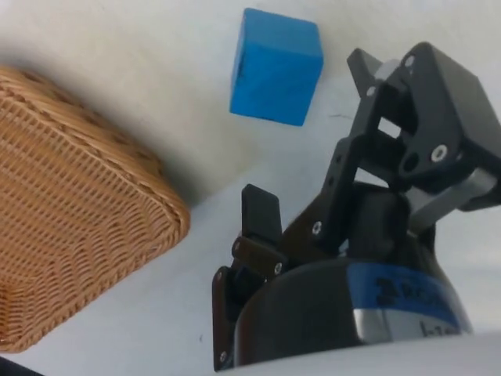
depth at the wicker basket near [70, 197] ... 40 cm
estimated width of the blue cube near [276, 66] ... 5 cm
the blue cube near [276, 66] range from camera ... 28 cm
